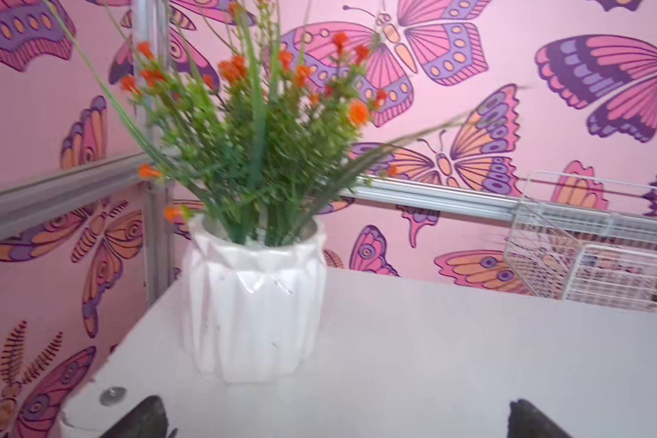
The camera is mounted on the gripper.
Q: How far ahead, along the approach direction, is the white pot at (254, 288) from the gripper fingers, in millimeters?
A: 84
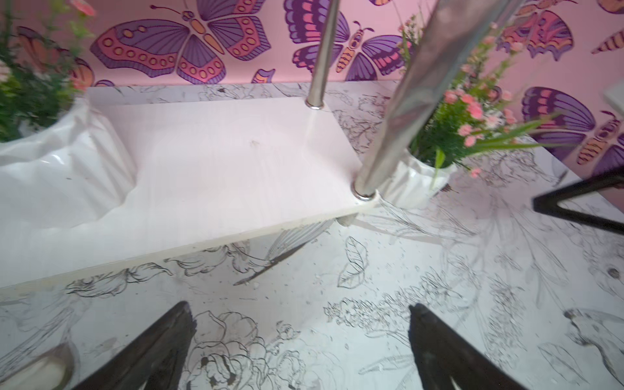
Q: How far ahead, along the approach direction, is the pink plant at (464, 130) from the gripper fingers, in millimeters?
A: 151
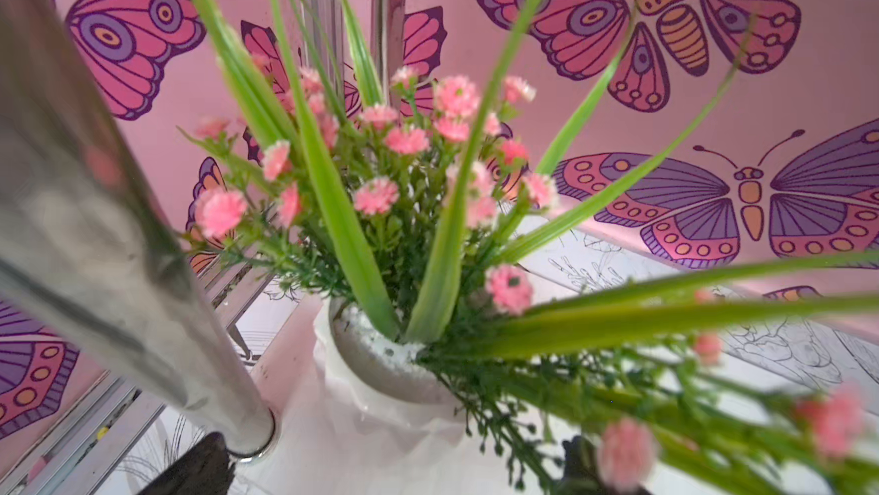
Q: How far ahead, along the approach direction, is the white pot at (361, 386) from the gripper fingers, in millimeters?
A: 28
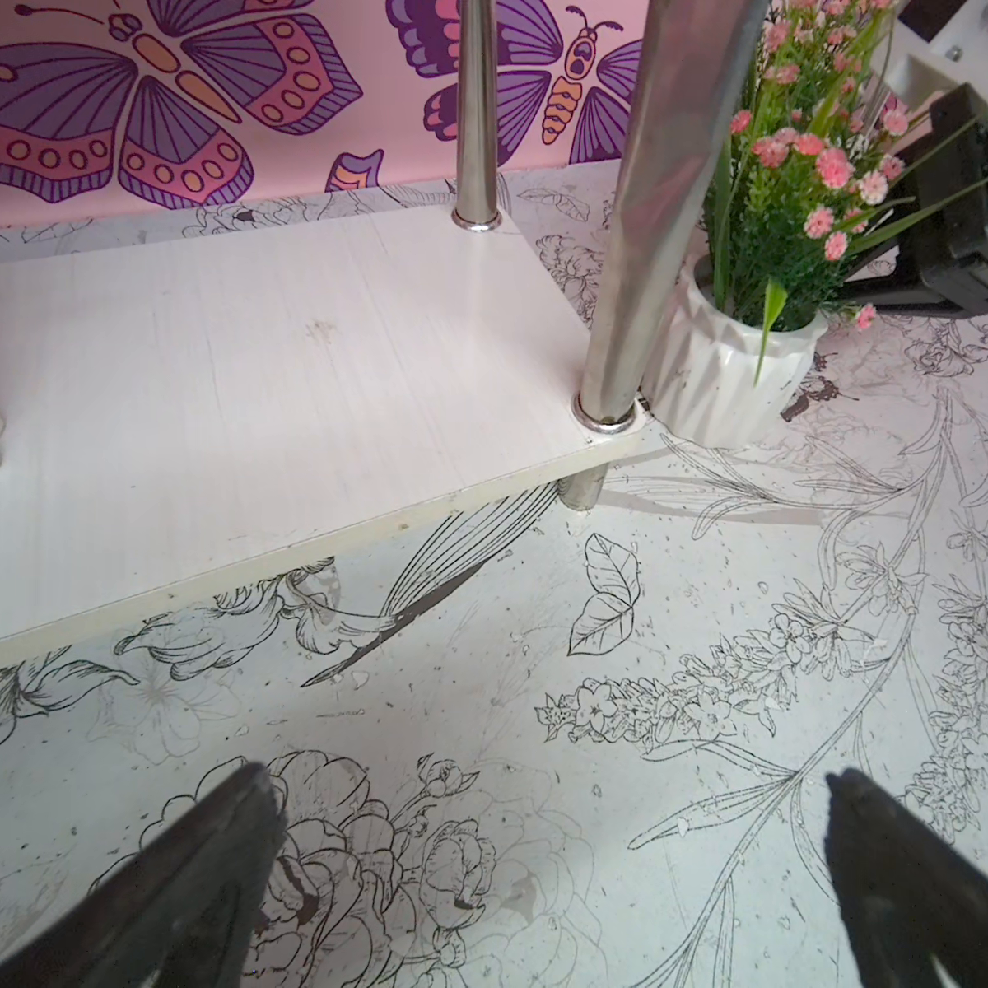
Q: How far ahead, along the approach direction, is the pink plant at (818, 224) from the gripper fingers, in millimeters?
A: 177
